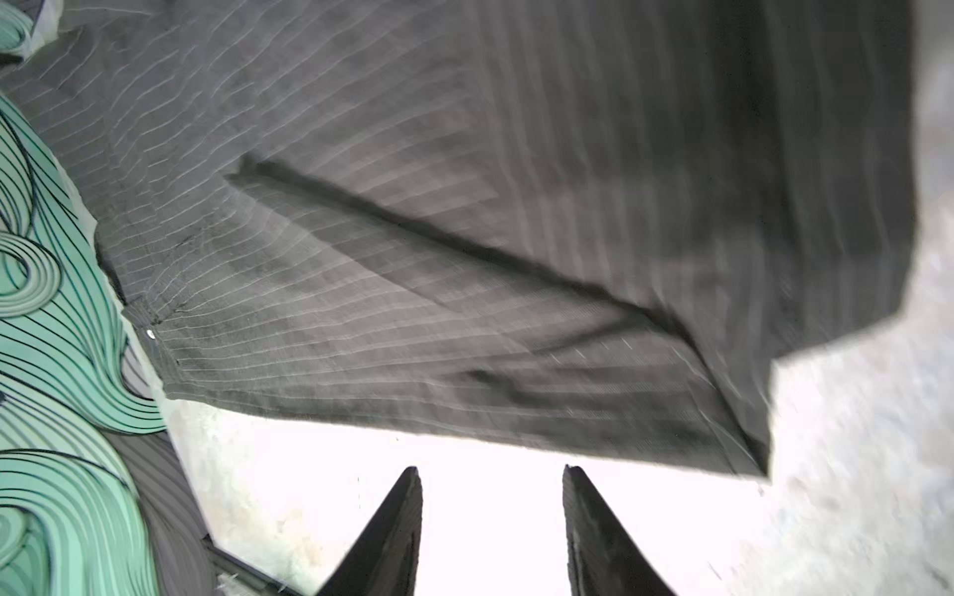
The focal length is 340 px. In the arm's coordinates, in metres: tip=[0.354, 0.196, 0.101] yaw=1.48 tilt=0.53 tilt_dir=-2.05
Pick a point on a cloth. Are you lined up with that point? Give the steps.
Cloth: pixel (644, 168)
Spot straight below the gripper: (570, 351)
Offset right in the image ≈ 0.026 m
Offset up in the image ≈ 0.083 m
Image right, in the arm's axes = (cos(yaw), sin(yaw)) = (cos(1.48), sin(1.48)) = (0.091, 0.996)
Image up, in the arm's axes = (-sin(yaw), cos(yaw)) = (-0.996, 0.091)
Move = offset right × image right + offset up × image up = 0.026 × (0.091, 0.996) + 0.083 × (-0.996, 0.091) = (-0.080, 0.033) m
Goal = tip + move = (0.354, 0.196) + (-0.080, 0.033) = (0.274, 0.229) m
Length of the move = √((-0.080)² + 0.033²) = 0.087 m
Lined up (within 0.02 m)? 0.087 ≥ 0.02, so no
